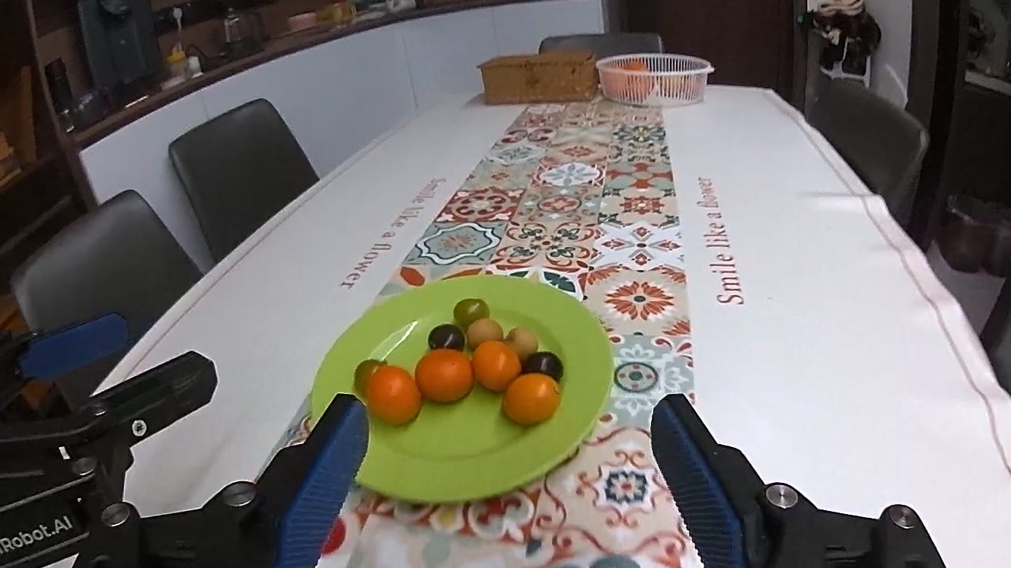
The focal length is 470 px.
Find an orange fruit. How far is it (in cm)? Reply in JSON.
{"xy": [446, 371], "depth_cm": 30.8}
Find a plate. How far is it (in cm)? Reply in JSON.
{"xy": [458, 453], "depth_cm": 28.2}
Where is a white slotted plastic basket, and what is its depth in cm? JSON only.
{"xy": [632, 79], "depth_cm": 89.3}
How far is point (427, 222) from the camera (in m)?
0.580
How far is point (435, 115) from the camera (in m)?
1.045
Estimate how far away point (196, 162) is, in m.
0.923
